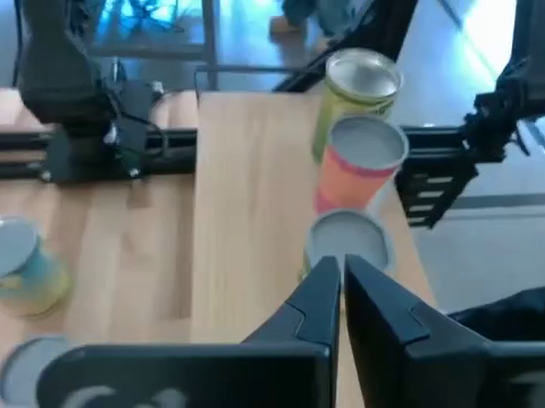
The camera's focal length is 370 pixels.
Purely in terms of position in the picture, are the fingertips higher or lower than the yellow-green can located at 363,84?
lower

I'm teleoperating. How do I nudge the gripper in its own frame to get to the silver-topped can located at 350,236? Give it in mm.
right 20 millimetres; down 54 millimetres; forward 145 millimetres

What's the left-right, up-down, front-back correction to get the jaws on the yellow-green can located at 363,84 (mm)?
right 35 millimetres; up 48 millimetres; forward 219 millimetres

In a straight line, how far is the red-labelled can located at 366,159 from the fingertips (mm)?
171 millimetres

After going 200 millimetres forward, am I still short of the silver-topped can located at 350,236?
no

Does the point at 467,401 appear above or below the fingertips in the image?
below

